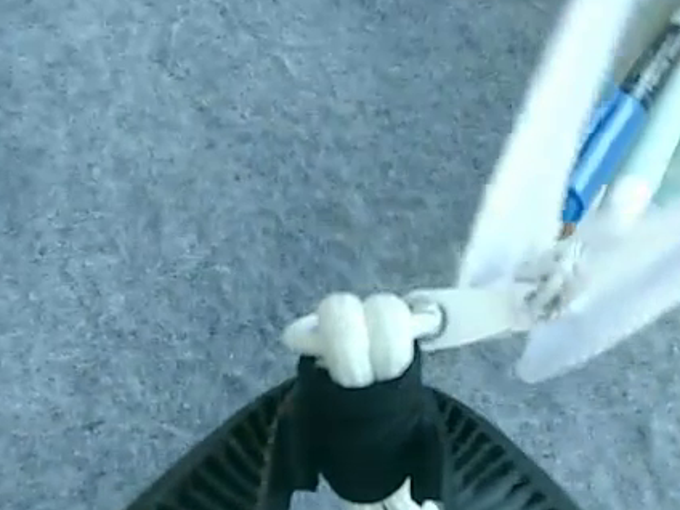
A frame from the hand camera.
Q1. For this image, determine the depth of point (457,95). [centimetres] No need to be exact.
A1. 32 cm

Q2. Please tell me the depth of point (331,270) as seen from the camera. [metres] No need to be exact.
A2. 0.27 m

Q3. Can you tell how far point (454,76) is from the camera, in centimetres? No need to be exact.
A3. 33 cm

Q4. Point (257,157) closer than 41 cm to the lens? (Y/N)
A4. Y

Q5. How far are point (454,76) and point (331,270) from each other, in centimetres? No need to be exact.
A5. 12 cm

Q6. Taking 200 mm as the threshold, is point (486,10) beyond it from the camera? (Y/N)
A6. Y

